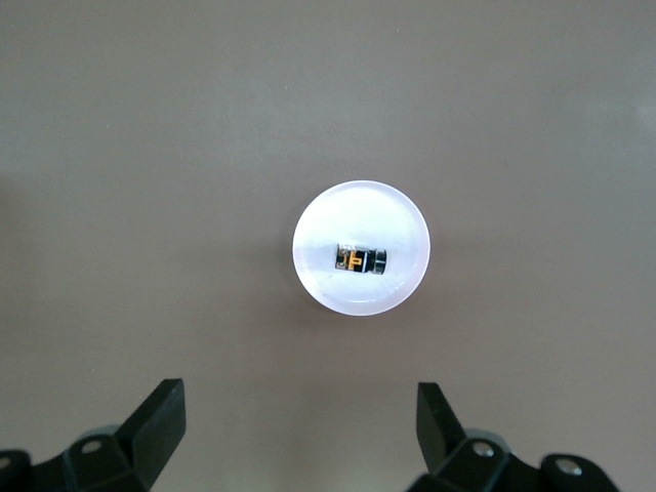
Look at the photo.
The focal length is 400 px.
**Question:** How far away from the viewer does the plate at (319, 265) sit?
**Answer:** I'd say 55.2 cm.

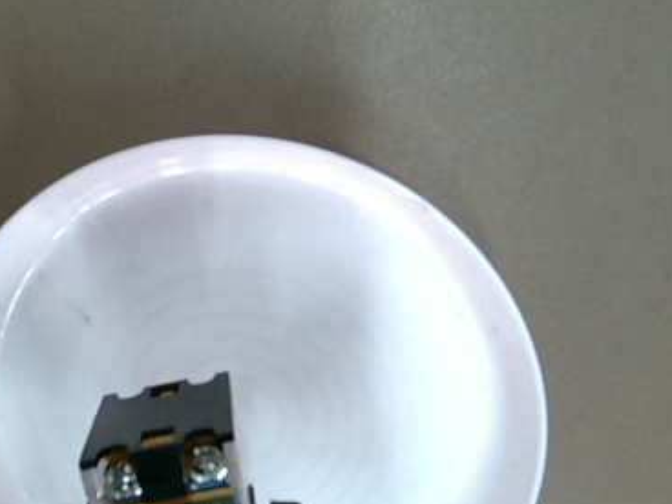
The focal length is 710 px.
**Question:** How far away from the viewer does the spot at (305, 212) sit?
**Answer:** I'd say 20.6 cm.

